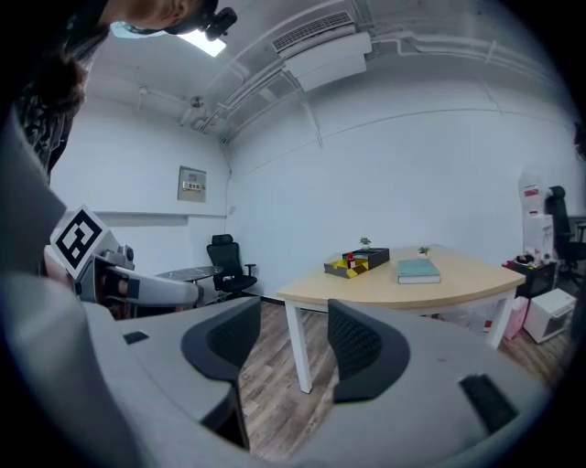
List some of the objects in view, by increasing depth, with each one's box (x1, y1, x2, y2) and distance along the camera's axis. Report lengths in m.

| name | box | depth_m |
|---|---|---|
| yellow and black box | [324, 249, 390, 279] | 0.721 |
| small potted plant | [360, 237, 372, 250] | 0.920 |
| round glass table | [157, 266, 223, 282] | 1.222 |
| metal electrical panel | [178, 166, 206, 203] | 1.865 |
| black office chair | [207, 234, 257, 293] | 2.065 |

